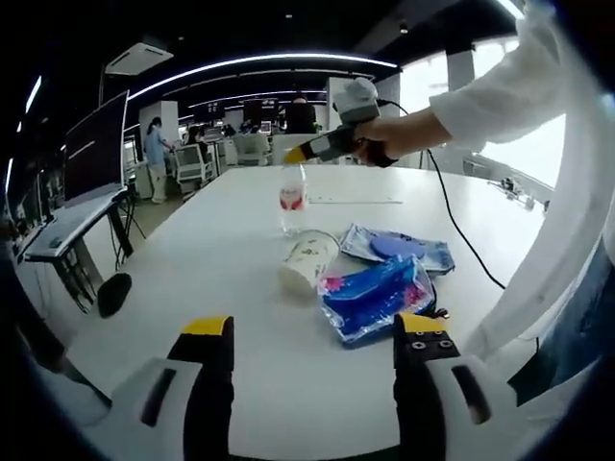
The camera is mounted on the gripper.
Input: If the blue wipes packet near (436,259) were nudged slightly to the right from the camera's view, would the blue wipes packet near (436,259) and the paper cup end up further apart or closer together?
Output: further apart
Input: Horizontally in the camera view, the space between the paper cup and the blue wipes packet near (436,259) lies on which side of the paper cup, right or left?
Output: right
